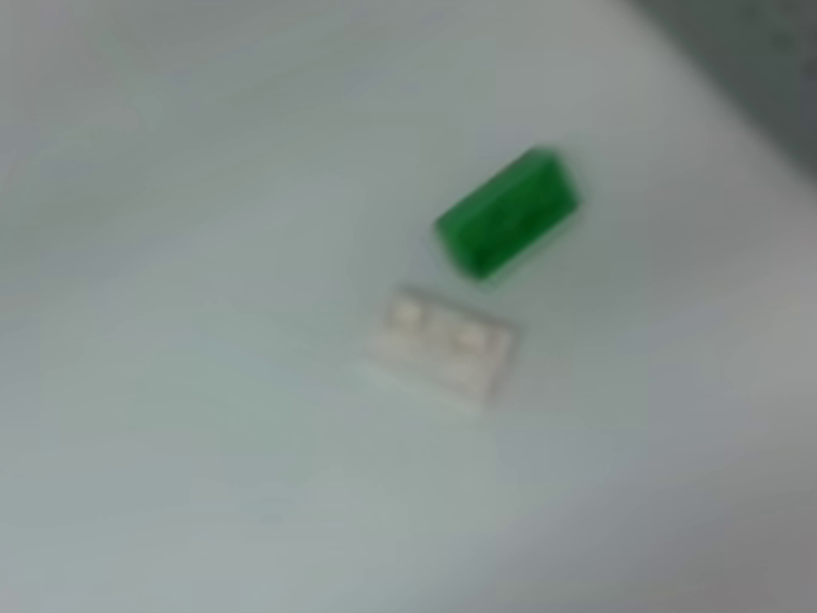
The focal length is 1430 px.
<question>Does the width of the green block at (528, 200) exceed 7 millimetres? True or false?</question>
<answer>True</answer>
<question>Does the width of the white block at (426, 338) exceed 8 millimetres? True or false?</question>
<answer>True</answer>
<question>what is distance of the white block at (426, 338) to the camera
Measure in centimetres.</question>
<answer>Approx. 33.3 centimetres</answer>
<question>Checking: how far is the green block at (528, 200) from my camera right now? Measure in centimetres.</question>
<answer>Approx. 33.8 centimetres</answer>
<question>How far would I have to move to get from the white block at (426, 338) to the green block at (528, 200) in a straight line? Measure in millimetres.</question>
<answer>Approx. 41 millimetres</answer>
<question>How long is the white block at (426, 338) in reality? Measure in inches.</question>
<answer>Approx. 1.2 inches</answer>
